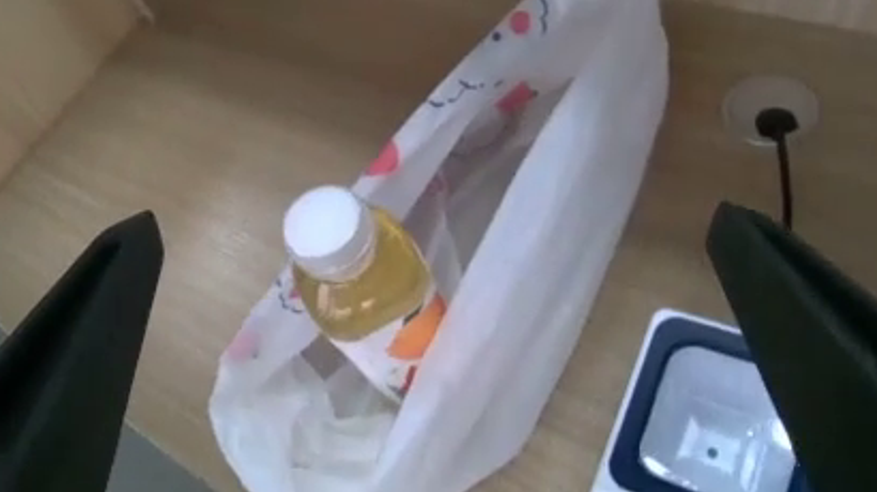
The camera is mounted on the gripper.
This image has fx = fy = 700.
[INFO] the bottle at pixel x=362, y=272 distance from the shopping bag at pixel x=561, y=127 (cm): 14.7
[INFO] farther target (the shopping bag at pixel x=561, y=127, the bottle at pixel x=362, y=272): shopping bag
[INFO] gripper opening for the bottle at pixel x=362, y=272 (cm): 5.9
